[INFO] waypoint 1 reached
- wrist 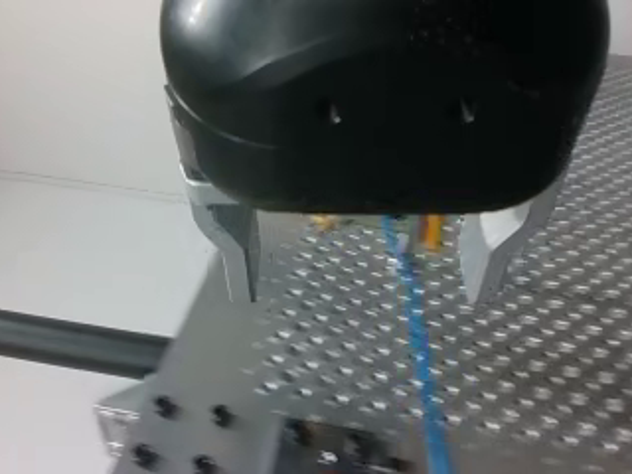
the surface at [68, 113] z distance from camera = 5.2 ft
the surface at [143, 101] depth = 5.0 ft
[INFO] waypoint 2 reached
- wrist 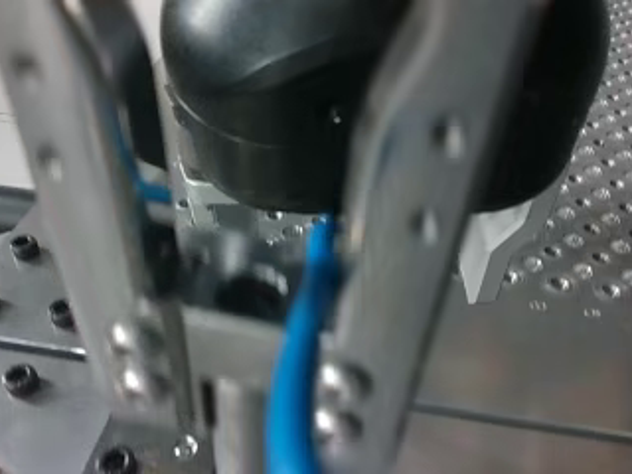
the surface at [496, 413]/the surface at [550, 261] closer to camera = The surface at [496, 413]
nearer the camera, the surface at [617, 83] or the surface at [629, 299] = The surface at [629, 299]
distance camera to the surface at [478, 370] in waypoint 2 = 0.7 ft
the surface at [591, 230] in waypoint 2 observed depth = 0.9 ft
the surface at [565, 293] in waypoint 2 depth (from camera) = 0.8 ft
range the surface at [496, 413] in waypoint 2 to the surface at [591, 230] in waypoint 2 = 0.4 ft
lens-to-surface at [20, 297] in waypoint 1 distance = 4.5 ft
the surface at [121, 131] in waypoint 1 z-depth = 5.2 ft
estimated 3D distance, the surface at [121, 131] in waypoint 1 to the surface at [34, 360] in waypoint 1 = 4.3 ft
